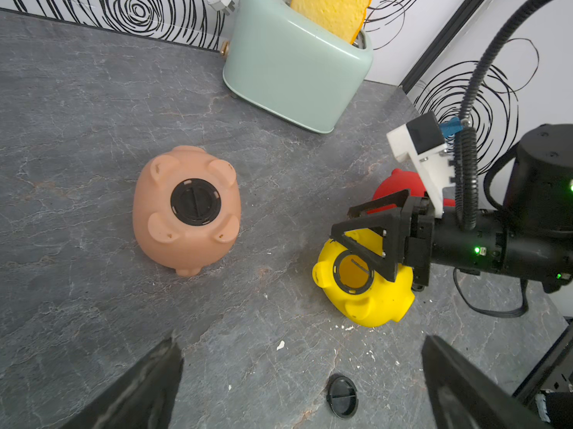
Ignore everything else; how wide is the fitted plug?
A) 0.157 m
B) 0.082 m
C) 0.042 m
C

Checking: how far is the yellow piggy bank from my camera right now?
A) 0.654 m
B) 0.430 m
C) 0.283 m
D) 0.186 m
C

